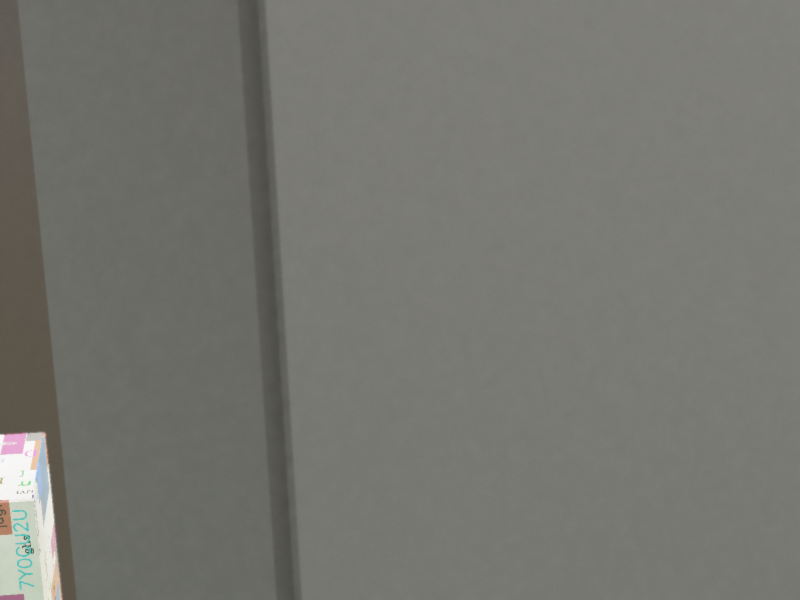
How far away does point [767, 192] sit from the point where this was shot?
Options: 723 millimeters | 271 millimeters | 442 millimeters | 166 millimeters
442 millimeters
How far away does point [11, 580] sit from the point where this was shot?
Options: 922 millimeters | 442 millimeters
922 millimeters
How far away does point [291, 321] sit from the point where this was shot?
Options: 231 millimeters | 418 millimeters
418 millimeters
